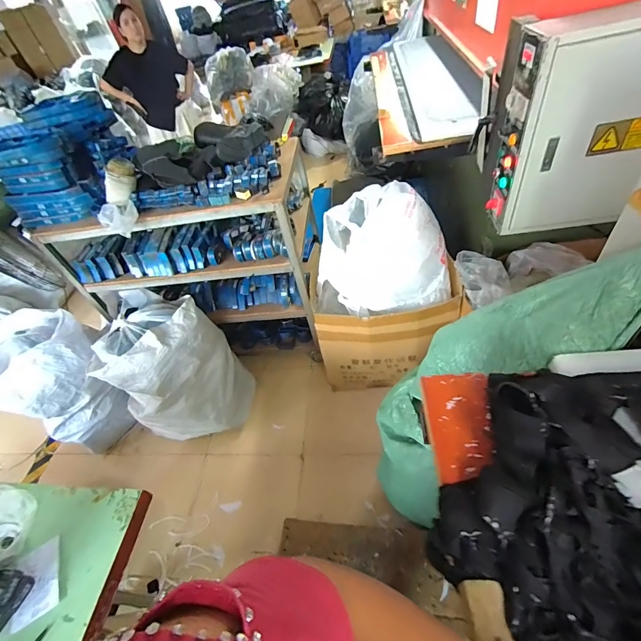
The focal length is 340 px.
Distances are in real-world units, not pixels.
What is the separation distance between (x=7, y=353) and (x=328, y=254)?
1441 millimetres

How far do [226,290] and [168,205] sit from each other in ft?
1.824

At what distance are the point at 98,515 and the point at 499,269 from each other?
57.17 inches

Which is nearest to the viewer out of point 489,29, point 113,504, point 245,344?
point 113,504

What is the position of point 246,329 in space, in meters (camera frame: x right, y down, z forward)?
(-0.403, 0.051, 1.855)

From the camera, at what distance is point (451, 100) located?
1734 millimetres

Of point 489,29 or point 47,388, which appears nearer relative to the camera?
point 489,29

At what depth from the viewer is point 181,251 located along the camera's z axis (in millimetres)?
1463

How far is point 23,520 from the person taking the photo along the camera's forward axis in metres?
0.809

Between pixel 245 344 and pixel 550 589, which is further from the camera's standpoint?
pixel 245 344

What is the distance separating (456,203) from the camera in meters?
1.808

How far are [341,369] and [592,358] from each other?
1.151m

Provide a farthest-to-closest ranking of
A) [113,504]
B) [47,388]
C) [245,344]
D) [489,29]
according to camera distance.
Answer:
[245,344], [47,388], [489,29], [113,504]

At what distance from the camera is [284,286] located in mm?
1681

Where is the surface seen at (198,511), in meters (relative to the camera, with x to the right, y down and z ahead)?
(-0.519, 0.809, 1.445)

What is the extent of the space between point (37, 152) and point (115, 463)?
4.419 feet

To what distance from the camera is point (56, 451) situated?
168.7 centimetres

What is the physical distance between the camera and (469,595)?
39.3 centimetres

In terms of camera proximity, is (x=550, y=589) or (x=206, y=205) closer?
(x=550, y=589)

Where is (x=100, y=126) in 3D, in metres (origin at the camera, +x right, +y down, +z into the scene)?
(-0.942, -0.829, 1.456)

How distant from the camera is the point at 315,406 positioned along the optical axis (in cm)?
185.3

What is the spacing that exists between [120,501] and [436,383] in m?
0.811

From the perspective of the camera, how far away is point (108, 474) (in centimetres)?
158.1
